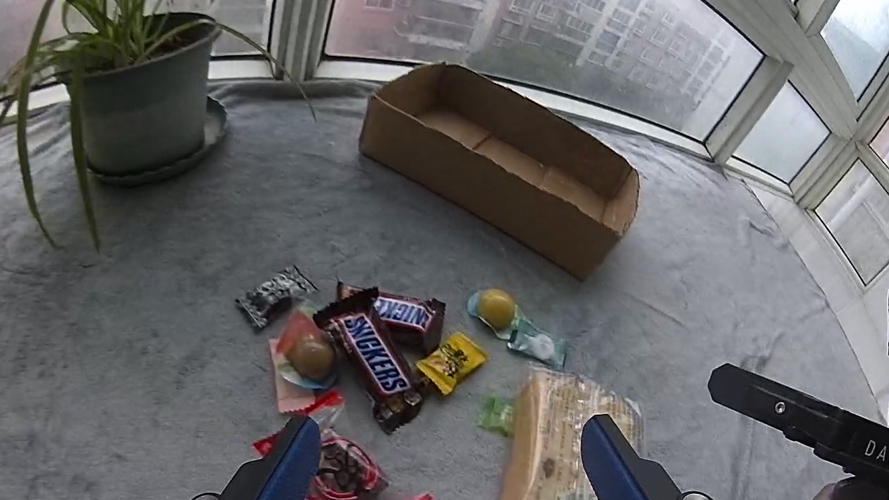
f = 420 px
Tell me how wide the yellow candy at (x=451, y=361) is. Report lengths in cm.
Around 2.6 centimeters
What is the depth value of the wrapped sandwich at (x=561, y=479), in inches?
Around 8.1 inches
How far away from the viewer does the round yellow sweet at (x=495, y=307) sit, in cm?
Around 28.9 centimeters
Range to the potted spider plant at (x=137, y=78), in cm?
Around 19.0 centimeters
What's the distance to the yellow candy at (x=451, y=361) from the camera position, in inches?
Around 10.2 inches
